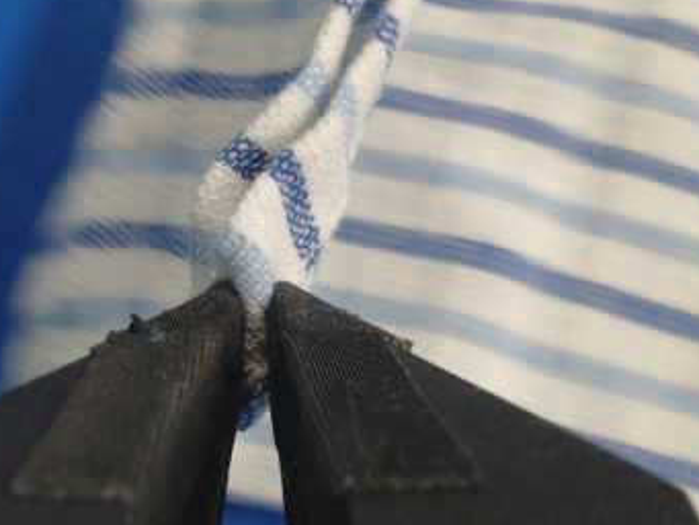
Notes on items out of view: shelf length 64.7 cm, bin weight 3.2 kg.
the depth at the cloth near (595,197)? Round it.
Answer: 24 centimeters from the camera.
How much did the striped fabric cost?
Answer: The photo can't tell us what the fabric cost.
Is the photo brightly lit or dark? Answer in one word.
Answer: Bright
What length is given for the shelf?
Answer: The shelf's length is given as 64.7 cm.
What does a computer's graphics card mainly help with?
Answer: Drawing images on the screen
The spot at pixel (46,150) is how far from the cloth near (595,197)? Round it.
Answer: About 10 centimeters apart.
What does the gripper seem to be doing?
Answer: It seems to be pinching a fold of striped fabric between its two black fingers.
